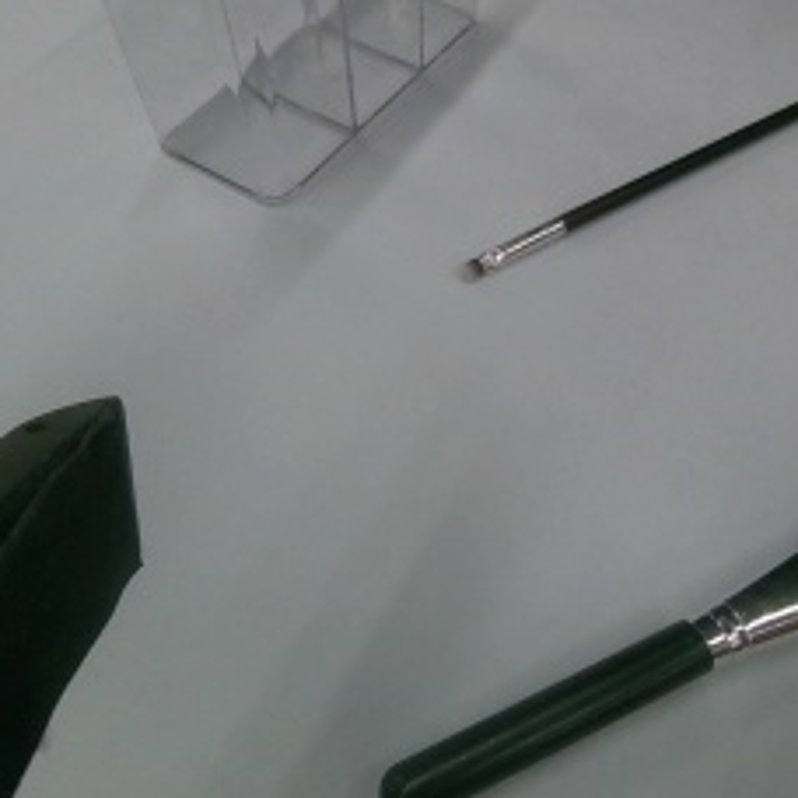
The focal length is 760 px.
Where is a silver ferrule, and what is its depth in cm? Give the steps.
Pixel: (789, 600)
Edge pixels: (759, 581), (778, 633)
Apparent span = sqrt((778 - 759)^2 + (633 - 581)^2) = 55 px
True span: about 1.2 cm
Distance = focal length * true span / apparent span = 760 * 1.2 / 55 = 16.6 cm
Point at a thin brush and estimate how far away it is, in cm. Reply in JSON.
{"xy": [551, 229], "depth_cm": 23.6}
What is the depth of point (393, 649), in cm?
17.4
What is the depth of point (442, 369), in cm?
21.4
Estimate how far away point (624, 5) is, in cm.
30.3
